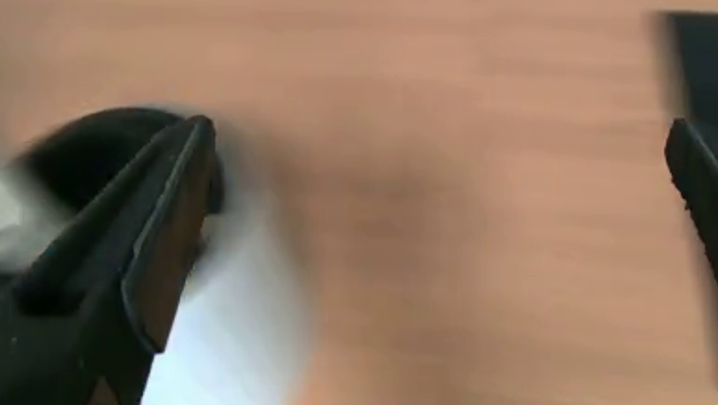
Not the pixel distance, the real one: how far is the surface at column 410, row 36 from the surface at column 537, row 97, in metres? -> 0.173 m
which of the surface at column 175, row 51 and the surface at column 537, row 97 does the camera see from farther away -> The surface at column 175, row 51
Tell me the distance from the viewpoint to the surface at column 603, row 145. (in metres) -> 0.571 m
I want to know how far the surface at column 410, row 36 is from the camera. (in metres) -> 0.701 m
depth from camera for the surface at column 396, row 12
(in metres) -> 0.722 m
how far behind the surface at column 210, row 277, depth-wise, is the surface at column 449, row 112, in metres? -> 0.304 m
